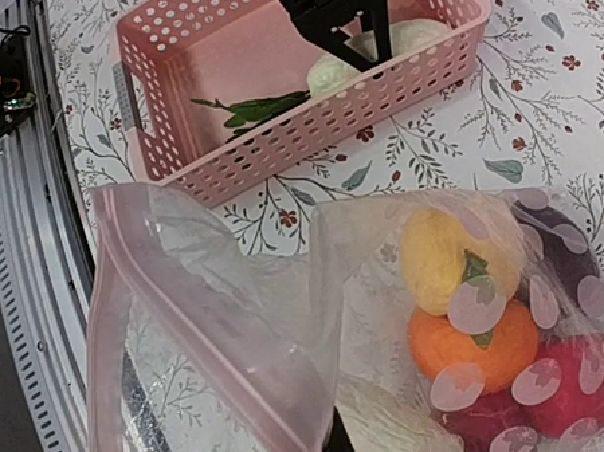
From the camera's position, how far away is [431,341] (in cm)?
23.0

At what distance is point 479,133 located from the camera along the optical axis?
34.8 centimetres

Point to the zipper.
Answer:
(212, 345)

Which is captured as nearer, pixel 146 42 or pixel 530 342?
pixel 530 342

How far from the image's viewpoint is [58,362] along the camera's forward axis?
0.40 metres

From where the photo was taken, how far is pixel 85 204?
44.4 cm

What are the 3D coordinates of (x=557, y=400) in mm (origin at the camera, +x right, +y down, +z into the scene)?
(136, 97, 209)

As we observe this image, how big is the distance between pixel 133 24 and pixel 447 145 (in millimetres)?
318

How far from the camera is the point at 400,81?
1.052 feet

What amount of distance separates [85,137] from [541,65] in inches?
18.70

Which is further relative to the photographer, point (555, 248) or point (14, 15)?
point (14, 15)

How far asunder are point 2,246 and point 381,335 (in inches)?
18.07

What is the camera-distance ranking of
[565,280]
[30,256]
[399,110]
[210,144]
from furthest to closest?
[30,256], [210,144], [399,110], [565,280]

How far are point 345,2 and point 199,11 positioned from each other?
0.21m

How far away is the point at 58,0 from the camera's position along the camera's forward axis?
0.58 meters

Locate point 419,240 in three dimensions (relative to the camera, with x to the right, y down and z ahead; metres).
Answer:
(0.063, 0.008, 0.242)

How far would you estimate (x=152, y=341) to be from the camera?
382 millimetres

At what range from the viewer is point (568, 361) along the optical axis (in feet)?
0.70
